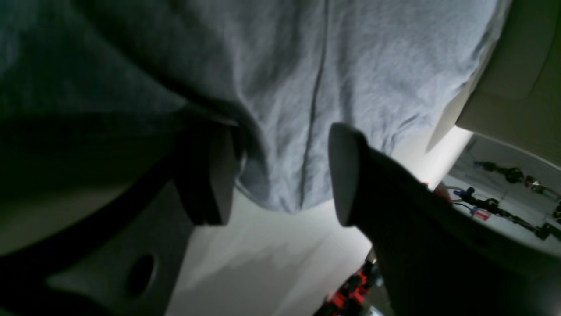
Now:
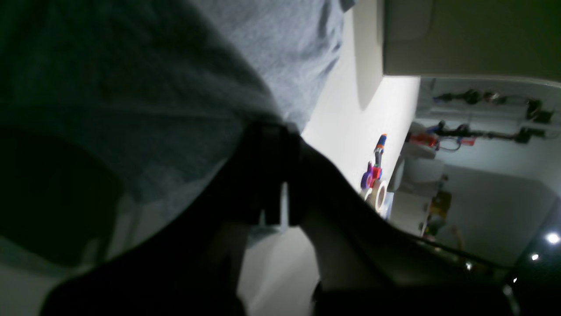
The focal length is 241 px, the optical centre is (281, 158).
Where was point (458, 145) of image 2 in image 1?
[471, 214]
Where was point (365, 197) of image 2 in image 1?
hidden
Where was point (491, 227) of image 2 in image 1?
out of view
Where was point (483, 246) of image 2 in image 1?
out of view
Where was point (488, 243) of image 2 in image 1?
out of view
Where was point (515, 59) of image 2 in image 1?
out of view
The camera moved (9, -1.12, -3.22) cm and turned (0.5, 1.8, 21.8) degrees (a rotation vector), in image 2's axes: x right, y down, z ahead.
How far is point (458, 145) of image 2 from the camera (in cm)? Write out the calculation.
In image 1: (471, 214)
Lens distortion: small
Corrected for the turn = (471, 214) rotated by (-0.5, -1.8, -21.8) degrees = (467, 143)
Shift in x = 467 - 458 = 9 px, too small to triangulate
Depth ~ 349.5 cm
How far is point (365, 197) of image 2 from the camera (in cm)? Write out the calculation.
In image 1: hidden, so can't triangulate
Depth ~ 74.9 cm
